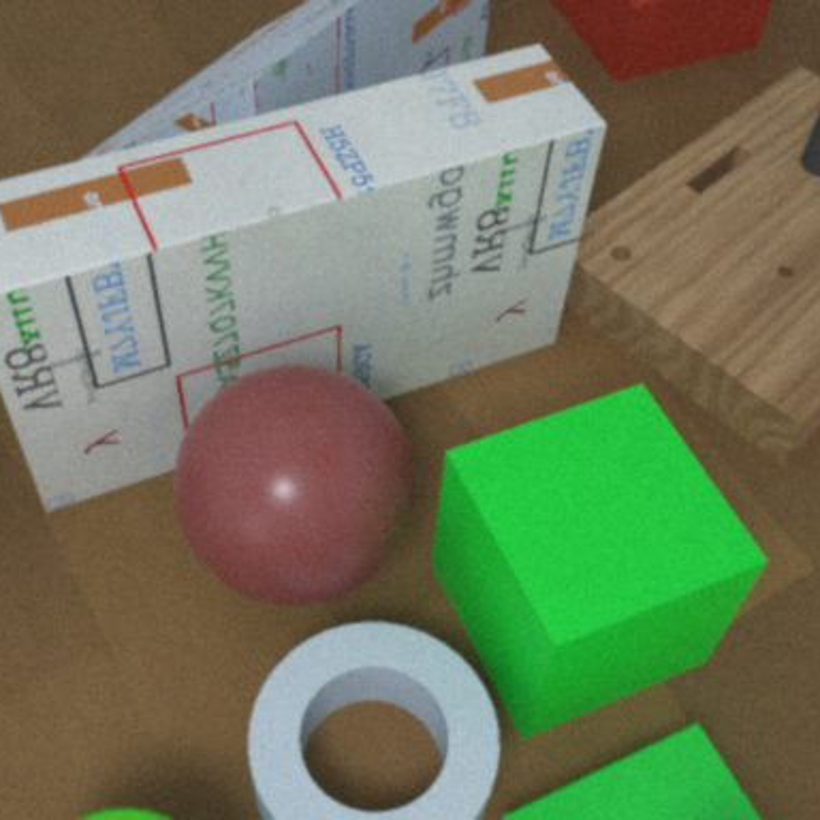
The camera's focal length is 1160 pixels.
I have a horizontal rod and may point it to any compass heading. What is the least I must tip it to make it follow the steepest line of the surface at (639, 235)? 0°
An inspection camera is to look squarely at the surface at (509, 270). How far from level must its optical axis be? 0°
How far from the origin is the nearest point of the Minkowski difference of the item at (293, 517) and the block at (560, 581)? 0.6 centimeters
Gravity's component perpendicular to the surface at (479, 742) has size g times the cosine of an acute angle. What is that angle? 0°
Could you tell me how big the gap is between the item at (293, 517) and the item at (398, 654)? 0.7 centimeters
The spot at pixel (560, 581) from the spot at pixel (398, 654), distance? 4.4 centimeters
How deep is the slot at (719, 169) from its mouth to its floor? 1.1 centimeters
